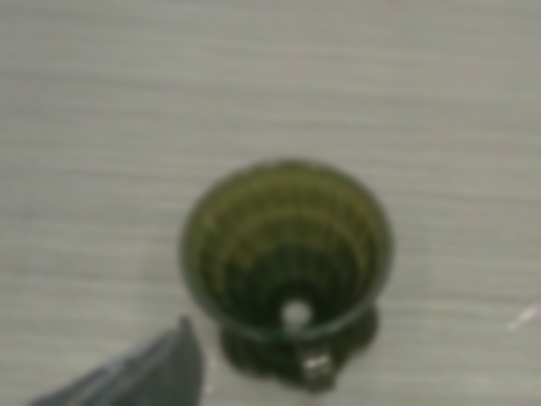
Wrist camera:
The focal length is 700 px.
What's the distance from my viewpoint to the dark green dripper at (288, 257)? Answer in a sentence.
Its depth is about 412 mm.
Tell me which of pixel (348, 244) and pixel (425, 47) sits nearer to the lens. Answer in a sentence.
Pixel (348, 244) is closer.
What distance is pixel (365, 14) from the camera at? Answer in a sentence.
The depth is 569 mm.
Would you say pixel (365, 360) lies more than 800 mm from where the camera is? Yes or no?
no
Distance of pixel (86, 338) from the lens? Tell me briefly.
427 mm, roughly.
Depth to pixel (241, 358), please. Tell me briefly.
400 mm.
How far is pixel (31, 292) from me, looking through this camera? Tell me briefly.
448 mm.
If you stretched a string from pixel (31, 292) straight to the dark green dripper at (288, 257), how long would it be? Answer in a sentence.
My estimate is 155 mm.
